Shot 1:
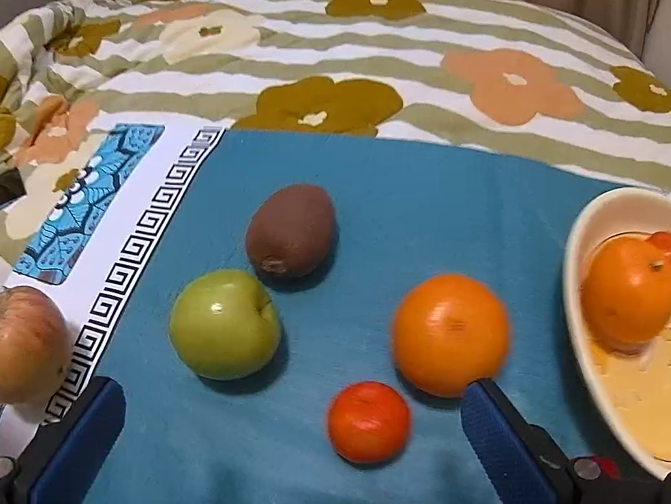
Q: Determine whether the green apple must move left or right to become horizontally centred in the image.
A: Right.
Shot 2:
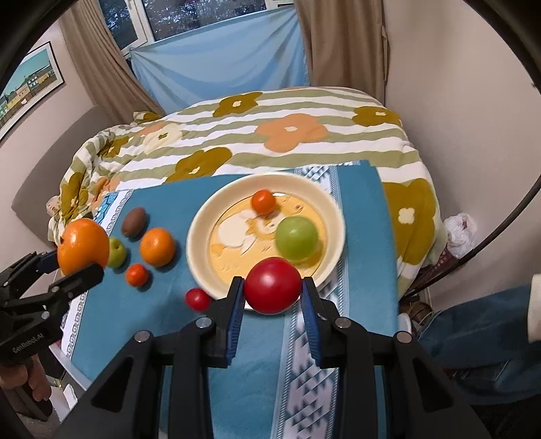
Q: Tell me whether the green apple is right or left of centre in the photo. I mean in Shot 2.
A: Left.
